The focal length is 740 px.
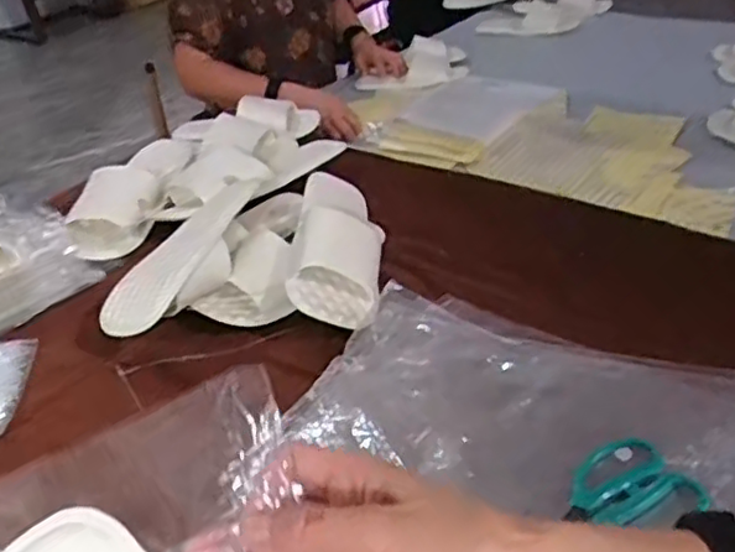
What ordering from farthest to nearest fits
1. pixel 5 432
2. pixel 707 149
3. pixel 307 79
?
pixel 307 79 → pixel 707 149 → pixel 5 432

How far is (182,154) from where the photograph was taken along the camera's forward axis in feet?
3.681

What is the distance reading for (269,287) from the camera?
0.773 m

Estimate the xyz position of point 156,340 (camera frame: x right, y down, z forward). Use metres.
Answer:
(-0.217, 0.067, 0.765)

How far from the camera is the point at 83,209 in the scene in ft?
3.196

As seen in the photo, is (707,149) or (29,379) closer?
(29,379)

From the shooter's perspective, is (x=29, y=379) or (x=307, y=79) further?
(x=307, y=79)

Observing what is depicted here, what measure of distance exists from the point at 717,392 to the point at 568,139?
2.874ft

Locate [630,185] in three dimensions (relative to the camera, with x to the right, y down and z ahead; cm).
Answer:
(41.4, -14.3, 117.0)

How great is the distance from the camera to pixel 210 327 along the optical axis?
0.769 metres

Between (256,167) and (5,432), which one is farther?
(256,167)

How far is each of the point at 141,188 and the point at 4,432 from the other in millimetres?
390

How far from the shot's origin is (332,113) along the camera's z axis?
1.421m

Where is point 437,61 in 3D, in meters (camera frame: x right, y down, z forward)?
(0.160, -0.492, 1.704)

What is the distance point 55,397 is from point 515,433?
425mm

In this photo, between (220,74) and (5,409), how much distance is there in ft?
3.222

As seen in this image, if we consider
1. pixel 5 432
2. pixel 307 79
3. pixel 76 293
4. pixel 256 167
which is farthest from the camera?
pixel 307 79

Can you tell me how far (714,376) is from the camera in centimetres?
59.7

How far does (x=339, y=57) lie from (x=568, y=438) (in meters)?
1.490

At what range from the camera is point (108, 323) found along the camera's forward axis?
0.738 metres

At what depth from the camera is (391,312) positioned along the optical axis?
2.241ft

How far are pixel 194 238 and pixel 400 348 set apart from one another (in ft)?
0.898

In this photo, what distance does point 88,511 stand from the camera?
33.9 cm
